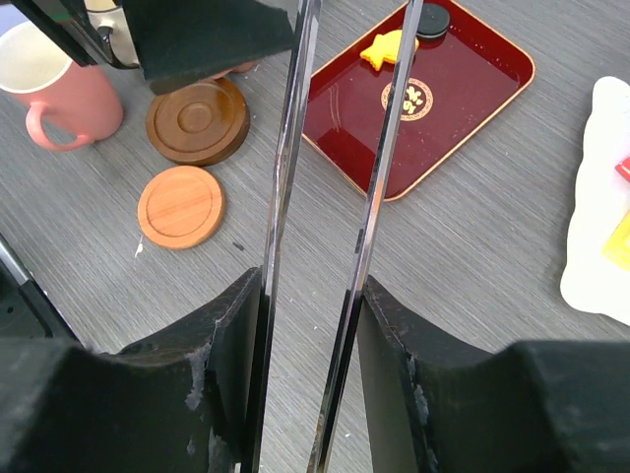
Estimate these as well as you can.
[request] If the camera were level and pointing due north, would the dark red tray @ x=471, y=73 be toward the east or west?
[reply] east
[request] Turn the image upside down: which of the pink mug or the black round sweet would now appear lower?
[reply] the black round sweet
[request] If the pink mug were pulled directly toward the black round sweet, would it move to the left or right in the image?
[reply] right
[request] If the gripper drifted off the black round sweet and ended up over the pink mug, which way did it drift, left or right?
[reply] left
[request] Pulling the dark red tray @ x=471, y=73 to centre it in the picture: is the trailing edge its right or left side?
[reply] right
